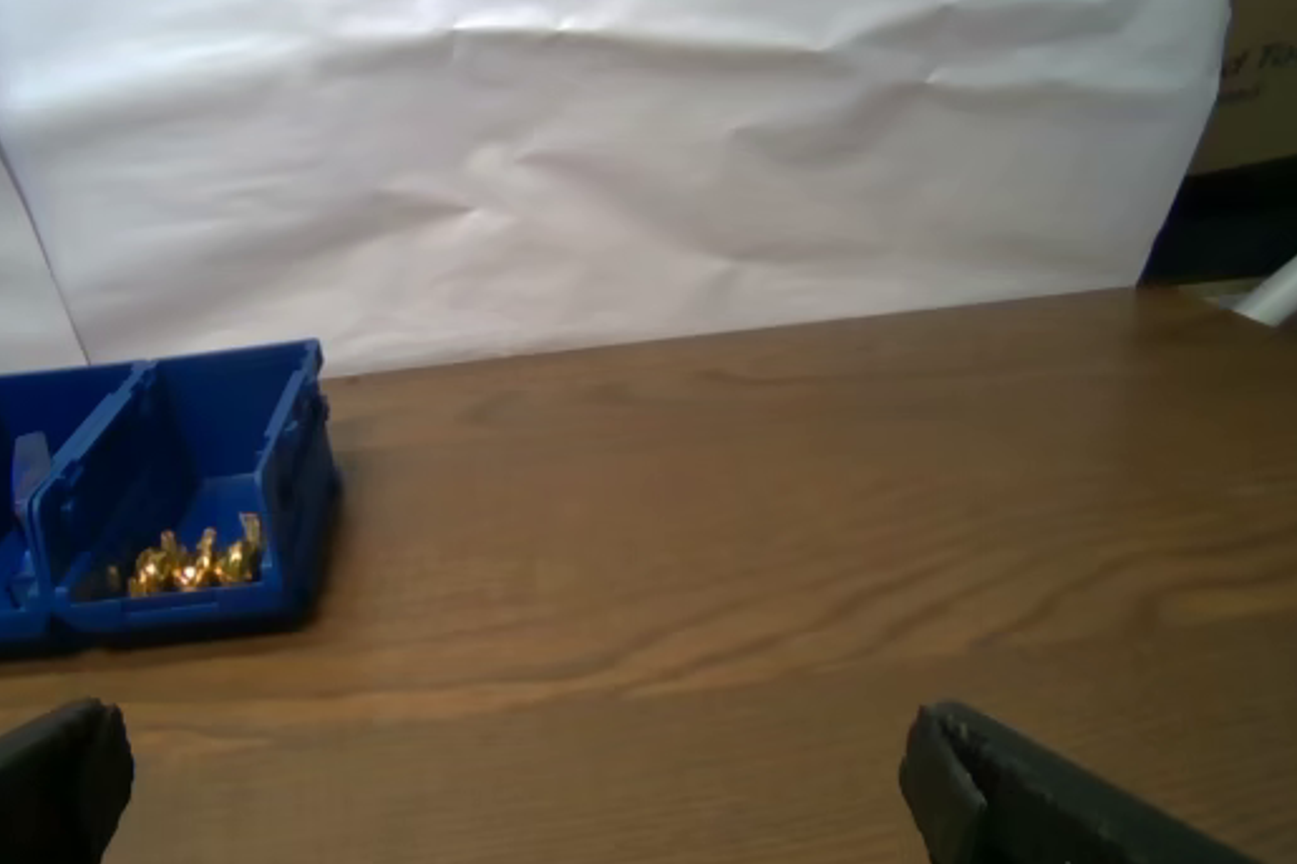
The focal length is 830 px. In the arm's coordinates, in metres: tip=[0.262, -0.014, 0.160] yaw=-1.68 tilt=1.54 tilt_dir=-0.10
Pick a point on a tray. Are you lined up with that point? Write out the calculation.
Tray: pixel (295, 479)
Going straight down, the gripper lands: below the picture
Offset right in the picture ≈ -0.126 m
Offset up in the picture ≈ 0.252 m
Picture right, in the arm's axes = (cos(yaw), sin(yaw)) = (cos(-1.68), sin(-1.68)) = (-0.109, -0.994)
Picture up, in the arm's axes = (-sin(yaw), cos(yaw)) = (0.994, -0.109)
Move = offset right * picture right + offset up * picture up = -0.126 * (-0.109, -0.994) + 0.252 * (0.994, -0.109) = (0.264, 0.098) m
New position = tip + move = (0.262, -0.014) + (0.264, 0.098) = (0.526, 0.084) m
Distance to move = sqrt(0.264^2 + 0.098^2) = 0.282 m
Lined up (within 0.02 m)? 0.282 >= 0.02, so no
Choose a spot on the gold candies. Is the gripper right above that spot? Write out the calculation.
Gold candies: pixel (192, 565)
Going straight down, the gripper lands: below the picture
Offset right in the picture ≈ -0.185 m
Offset up in the picture ≈ 0.242 m
Picture right, in the arm's axes = (cos(yaw), sin(yaw)) = (cos(-1.68), sin(-1.68)) = (-0.109, -0.994)
Picture up, in the arm's axes = (-sin(yaw), cos(yaw)) = (0.994, -0.109)
Move = offset right * picture right + offset up * picture up = -0.185 * (-0.109, -0.994) + 0.242 * (0.994, -0.109) = (0.261, 0.158) m
New position = tip + move = (0.262, -0.014) + (0.261, 0.158) = (0.523, 0.144) m
Distance to move = sqrt(0.261^2 + 0.158^2) = 0.305 m
Lined up (within 0.02 m)? 0.305 >= 0.02, so no
